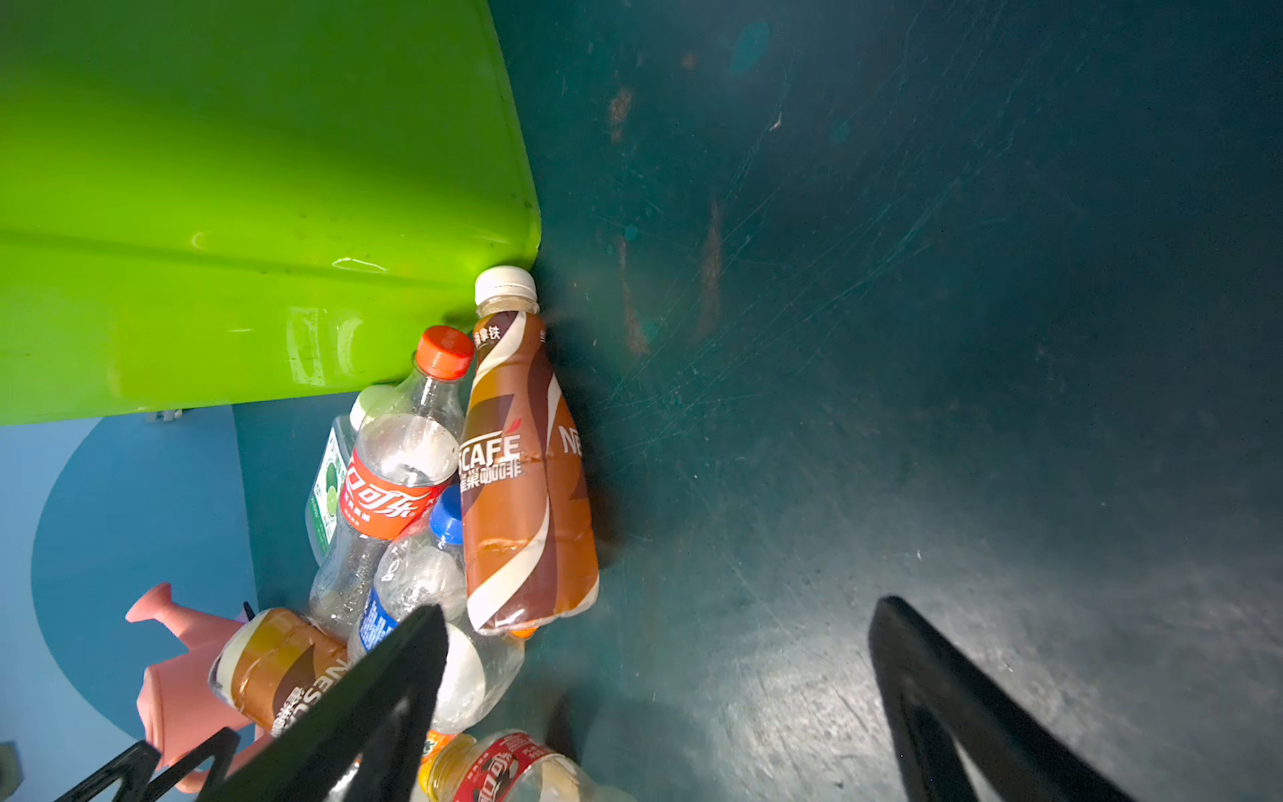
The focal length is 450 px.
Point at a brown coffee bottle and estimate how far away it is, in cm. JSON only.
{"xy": [520, 486], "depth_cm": 19.5}
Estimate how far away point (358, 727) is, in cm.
6.9
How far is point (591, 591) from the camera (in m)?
0.200
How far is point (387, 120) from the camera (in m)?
0.198
